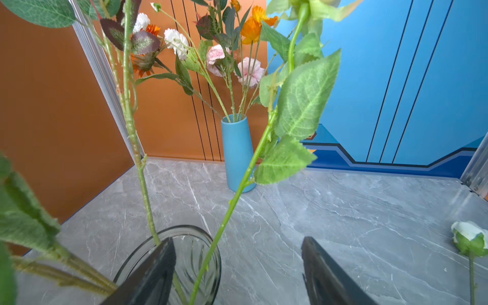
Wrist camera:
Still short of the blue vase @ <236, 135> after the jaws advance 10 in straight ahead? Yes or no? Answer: Yes.
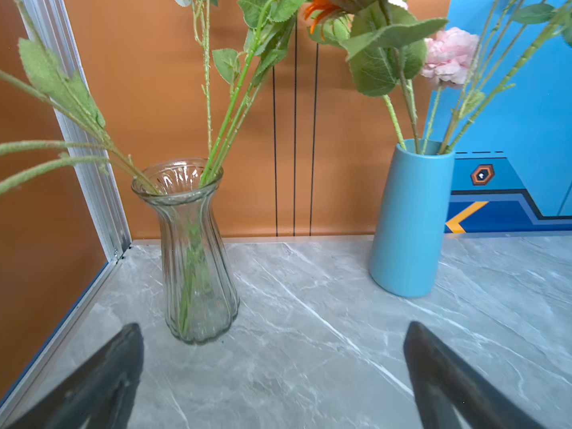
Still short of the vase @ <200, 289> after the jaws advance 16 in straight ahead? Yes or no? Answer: No.
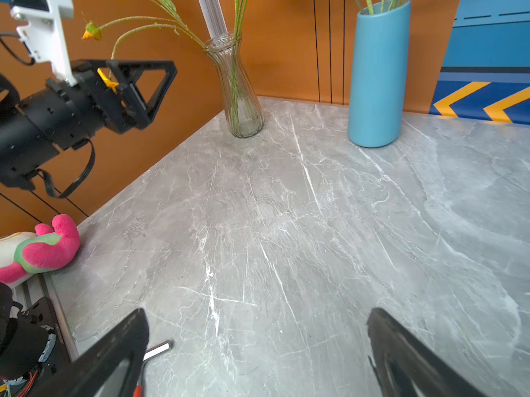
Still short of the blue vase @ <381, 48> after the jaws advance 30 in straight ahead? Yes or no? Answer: No.
